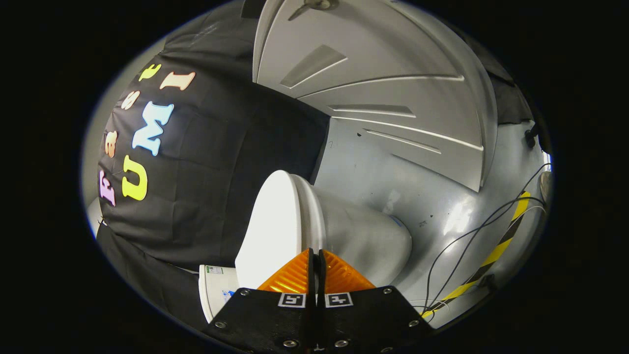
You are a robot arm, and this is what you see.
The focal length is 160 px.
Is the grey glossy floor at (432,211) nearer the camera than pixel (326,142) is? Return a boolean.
True

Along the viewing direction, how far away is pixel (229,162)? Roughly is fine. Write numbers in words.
Eight hundred eleven millimetres

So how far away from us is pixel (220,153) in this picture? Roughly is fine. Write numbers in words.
Seven hundred seventy-four millimetres

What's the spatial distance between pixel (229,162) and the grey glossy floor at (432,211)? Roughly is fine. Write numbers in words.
Nine hundred ninety-two millimetres

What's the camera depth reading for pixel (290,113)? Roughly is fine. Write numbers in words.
Nine hundred twenty-one millimetres

